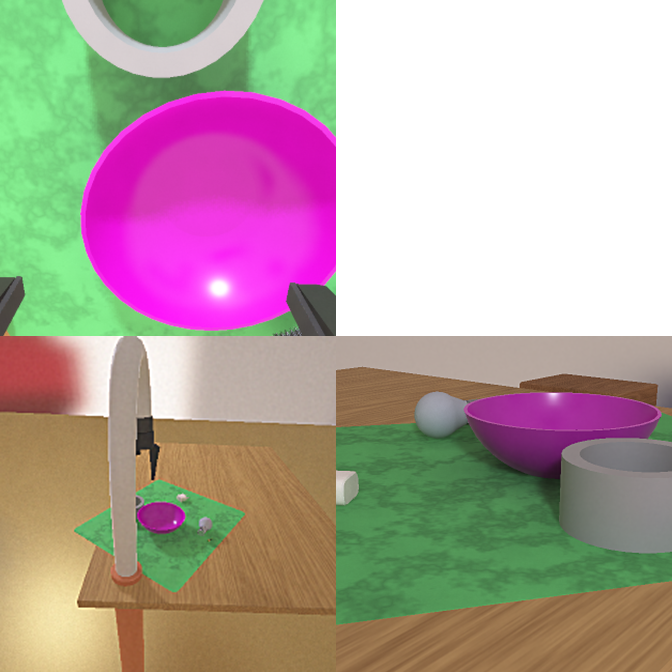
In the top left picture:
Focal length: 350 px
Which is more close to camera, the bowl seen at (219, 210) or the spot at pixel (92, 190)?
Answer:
the spot at pixel (92, 190)
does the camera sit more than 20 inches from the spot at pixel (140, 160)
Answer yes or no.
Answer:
no
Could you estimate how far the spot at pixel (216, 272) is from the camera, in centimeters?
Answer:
26.9 centimeters
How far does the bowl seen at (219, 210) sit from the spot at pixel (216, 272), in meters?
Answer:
0.050 meters
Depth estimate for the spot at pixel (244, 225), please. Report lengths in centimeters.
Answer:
26.8 centimeters
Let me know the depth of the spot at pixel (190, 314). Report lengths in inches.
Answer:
9.9 inches
